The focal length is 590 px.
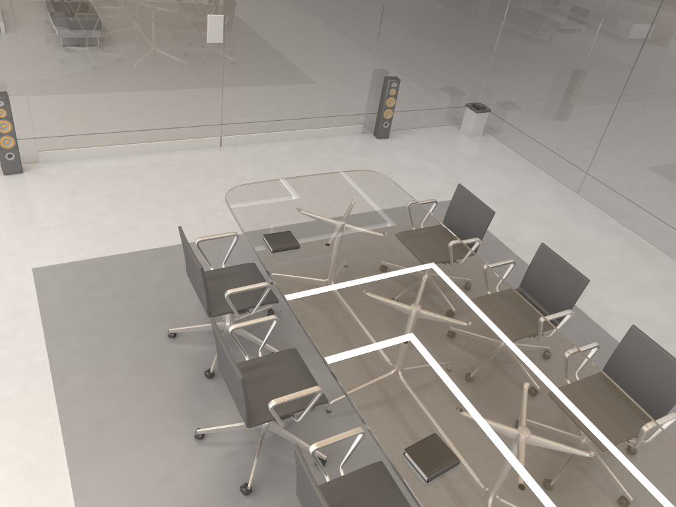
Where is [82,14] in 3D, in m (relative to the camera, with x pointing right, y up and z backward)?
(-2.10, 1.96, -4.81)

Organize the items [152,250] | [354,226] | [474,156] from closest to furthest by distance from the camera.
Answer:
[354,226]
[152,250]
[474,156]

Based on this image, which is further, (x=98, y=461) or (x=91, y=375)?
(x=91, y=375)

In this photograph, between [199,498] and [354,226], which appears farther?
[354,226]

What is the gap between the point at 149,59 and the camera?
5258mm

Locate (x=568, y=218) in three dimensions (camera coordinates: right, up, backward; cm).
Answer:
(233, 36, -593)

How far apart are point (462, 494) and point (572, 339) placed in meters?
2.39

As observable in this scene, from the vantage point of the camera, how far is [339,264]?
3.52m

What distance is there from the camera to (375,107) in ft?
22.2

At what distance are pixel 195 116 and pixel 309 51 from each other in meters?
1.34

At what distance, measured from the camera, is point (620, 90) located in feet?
18.9

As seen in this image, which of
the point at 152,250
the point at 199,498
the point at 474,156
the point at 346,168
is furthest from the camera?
the point at 474,156

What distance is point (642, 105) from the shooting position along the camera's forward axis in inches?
220

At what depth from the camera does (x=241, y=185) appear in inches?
161

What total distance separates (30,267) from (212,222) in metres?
1.42

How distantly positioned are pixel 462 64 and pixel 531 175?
1588 millimetres

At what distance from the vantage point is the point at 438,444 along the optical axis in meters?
2.52

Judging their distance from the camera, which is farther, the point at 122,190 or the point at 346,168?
the point at 346,168

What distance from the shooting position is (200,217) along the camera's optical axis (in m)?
5.00

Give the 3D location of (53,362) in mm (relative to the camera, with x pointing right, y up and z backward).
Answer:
(-1713, -657, -3520)

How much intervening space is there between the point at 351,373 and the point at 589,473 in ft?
3.71

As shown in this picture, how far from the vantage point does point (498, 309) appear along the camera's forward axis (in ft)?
11.1

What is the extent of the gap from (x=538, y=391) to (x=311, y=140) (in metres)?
4.32
